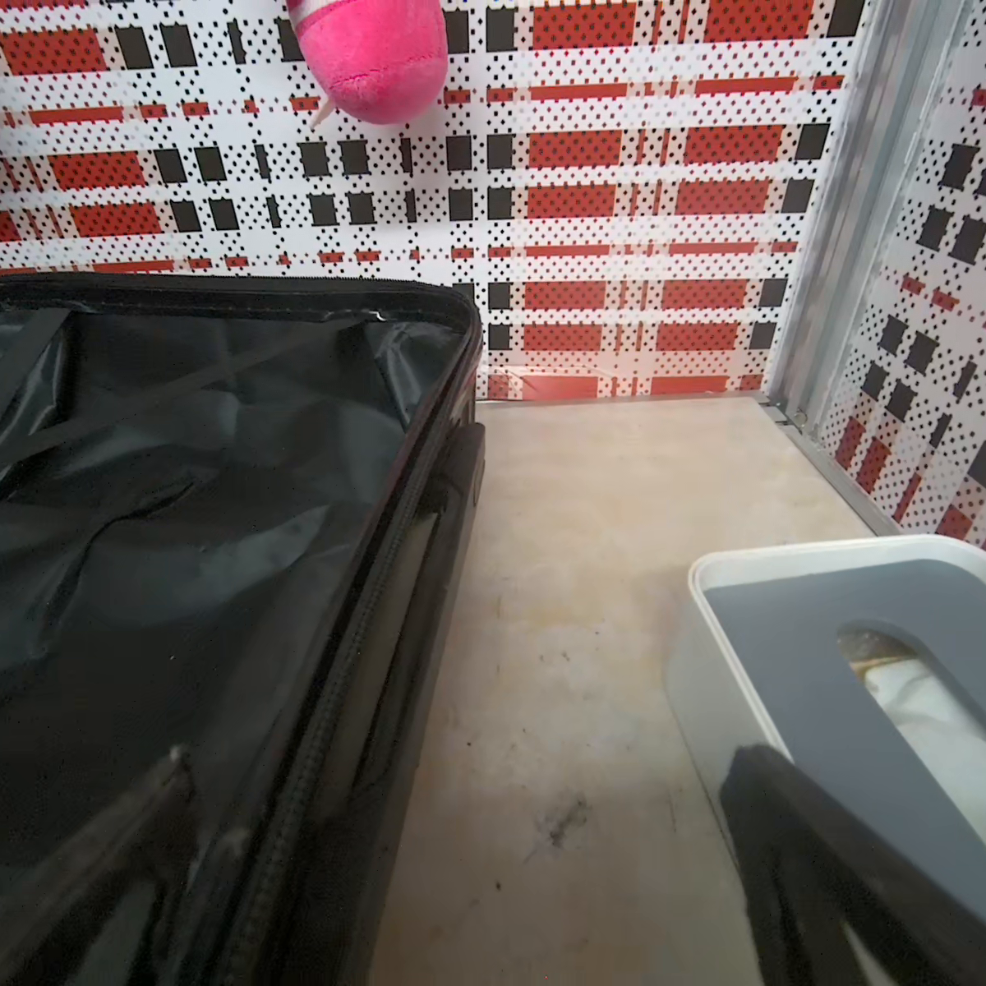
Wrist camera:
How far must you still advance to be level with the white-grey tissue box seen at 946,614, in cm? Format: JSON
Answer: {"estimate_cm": 11.5}
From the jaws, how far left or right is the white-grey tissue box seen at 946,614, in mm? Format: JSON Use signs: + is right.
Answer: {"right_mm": 195}
